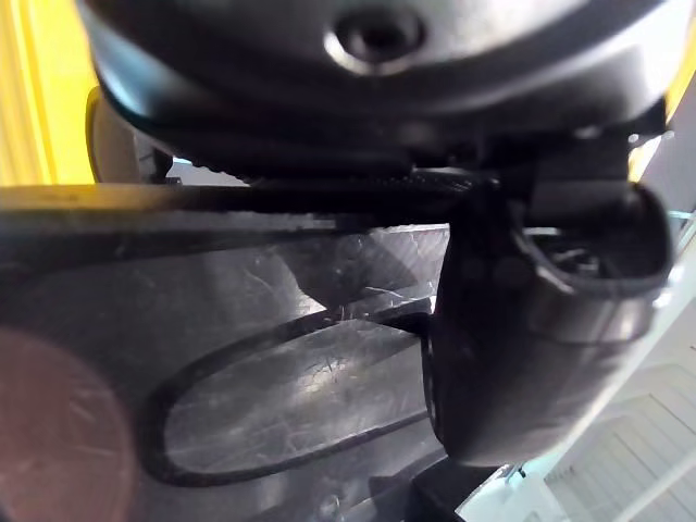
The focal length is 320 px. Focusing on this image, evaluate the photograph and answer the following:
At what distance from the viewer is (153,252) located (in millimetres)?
69

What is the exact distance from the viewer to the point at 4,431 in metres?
0.069

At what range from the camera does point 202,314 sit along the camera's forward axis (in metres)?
0.080

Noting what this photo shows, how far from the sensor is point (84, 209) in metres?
0.060

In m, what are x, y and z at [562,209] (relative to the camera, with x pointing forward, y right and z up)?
(0.061, 0.037, 0.014)

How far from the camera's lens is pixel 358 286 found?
95mm

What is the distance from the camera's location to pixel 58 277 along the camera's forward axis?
6.4 centimetres

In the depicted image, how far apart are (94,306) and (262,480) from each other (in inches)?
3.10

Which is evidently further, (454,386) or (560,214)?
(454,386)

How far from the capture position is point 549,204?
0.201 ft

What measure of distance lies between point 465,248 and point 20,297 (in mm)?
92

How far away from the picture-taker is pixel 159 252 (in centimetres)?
6.9

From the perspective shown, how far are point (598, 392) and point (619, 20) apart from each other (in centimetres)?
6.6

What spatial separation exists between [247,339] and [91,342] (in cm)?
3.3

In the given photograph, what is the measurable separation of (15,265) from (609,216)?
11.0 centimetres

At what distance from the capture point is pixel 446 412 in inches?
3.90

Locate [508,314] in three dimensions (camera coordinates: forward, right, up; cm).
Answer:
(6.8, 3.0, -0.7)

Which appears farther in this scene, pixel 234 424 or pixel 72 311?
pixel 234 424

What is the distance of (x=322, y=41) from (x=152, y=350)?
0.246 feet

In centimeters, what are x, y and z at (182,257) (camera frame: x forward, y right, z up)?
(7.2, -4.0, 0.6)
